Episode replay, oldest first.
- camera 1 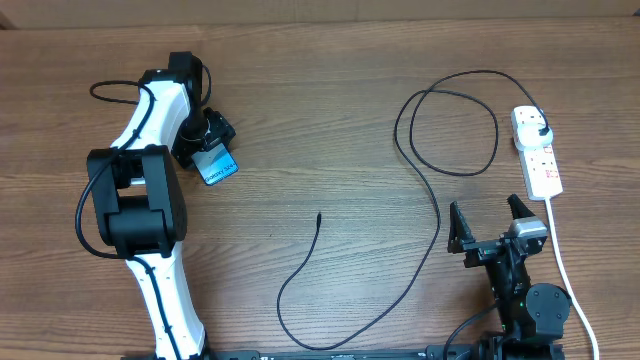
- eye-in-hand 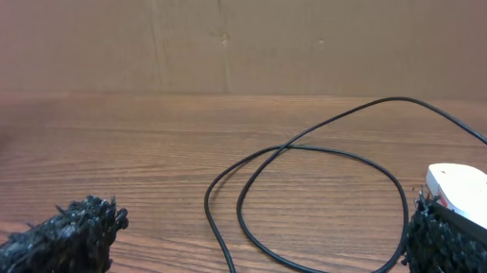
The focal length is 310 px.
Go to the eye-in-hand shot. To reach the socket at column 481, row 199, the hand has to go right.
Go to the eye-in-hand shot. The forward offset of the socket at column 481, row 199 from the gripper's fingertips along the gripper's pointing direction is 146 millimeters.
